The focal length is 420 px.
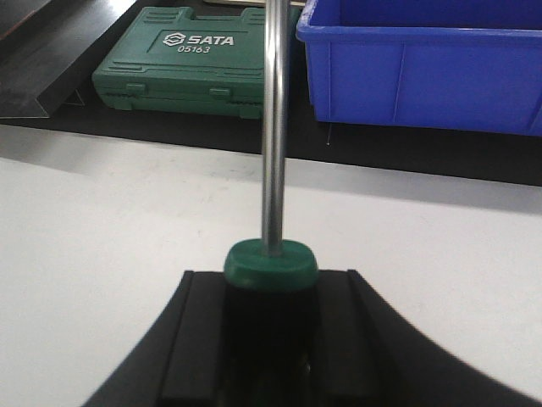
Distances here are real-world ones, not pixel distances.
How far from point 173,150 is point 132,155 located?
0.247 ft

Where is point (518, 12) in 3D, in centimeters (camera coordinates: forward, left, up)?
(80.3, -46.8, 33.6)

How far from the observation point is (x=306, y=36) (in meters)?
0.583

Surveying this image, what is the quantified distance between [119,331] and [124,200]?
23.0 cm

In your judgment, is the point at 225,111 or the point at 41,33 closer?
the point at 225,111

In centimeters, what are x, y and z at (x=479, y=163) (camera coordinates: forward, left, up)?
(64.9, -31.9, 4.1)

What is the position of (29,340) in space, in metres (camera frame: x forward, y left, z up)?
(0.552, 0.314, -0.196)

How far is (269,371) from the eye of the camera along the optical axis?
0.103 meters

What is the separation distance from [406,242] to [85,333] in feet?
1.460

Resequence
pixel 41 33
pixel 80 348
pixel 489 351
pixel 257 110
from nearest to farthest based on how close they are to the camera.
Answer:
pixel 489 351 → pixel 80 348 → pixel 257 110 → pixel 41 33

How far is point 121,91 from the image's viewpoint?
76.1 cm

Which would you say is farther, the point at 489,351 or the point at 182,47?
the point at 182,47

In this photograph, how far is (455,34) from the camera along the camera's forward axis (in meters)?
0.535

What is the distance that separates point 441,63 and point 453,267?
0.275 metres

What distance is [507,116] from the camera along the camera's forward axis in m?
0.620

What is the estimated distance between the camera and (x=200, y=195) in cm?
69.0

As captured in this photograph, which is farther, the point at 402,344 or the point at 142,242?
the point at 142,242

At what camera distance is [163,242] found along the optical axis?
0.635m

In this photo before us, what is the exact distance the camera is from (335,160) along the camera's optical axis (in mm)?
703

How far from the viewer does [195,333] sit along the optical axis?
3.39 inches

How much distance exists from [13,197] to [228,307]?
76.3 cm

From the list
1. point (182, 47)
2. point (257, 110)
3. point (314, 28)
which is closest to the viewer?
point (314, 28)

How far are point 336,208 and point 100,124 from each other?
19.14 inches
